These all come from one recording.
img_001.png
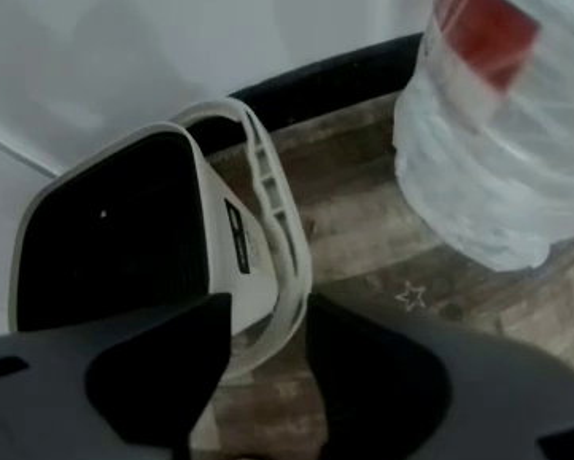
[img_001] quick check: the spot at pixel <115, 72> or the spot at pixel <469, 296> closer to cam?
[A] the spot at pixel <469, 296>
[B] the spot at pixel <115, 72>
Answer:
B
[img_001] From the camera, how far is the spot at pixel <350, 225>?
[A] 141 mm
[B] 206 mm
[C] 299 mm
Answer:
C
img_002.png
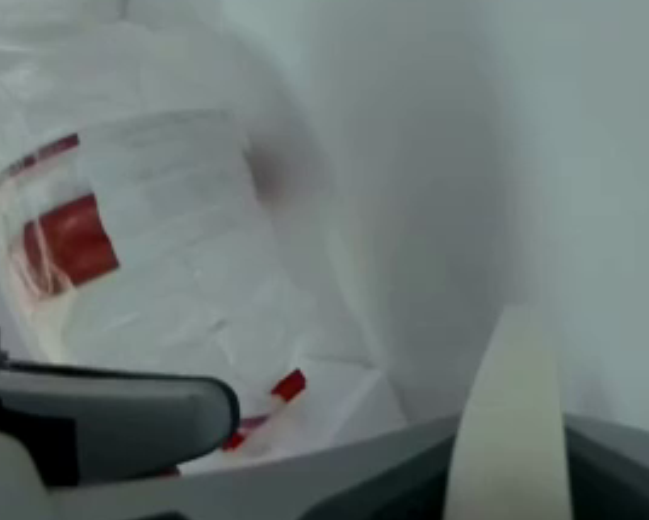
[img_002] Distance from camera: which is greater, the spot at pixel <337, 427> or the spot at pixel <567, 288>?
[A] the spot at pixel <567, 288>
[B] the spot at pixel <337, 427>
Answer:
B
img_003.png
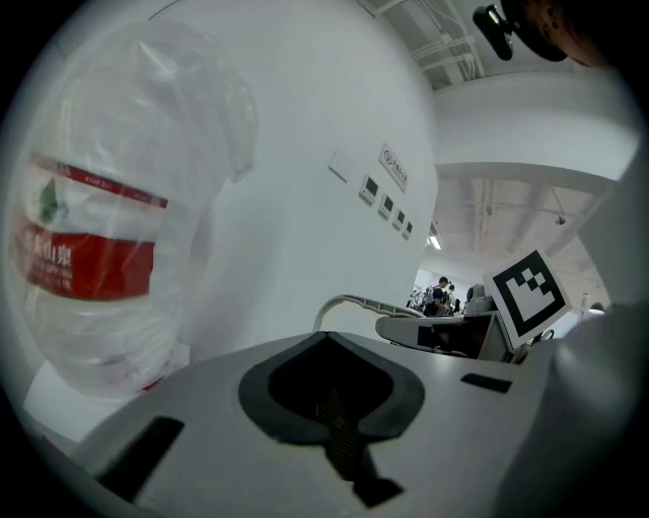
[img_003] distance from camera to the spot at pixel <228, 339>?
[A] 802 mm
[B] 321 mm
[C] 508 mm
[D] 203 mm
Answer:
B
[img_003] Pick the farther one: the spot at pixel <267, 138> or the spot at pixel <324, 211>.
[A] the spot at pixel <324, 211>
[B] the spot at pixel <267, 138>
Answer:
A
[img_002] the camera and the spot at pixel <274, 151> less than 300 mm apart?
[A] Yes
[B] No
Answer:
B
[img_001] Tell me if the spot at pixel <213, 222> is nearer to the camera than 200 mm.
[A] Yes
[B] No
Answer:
A
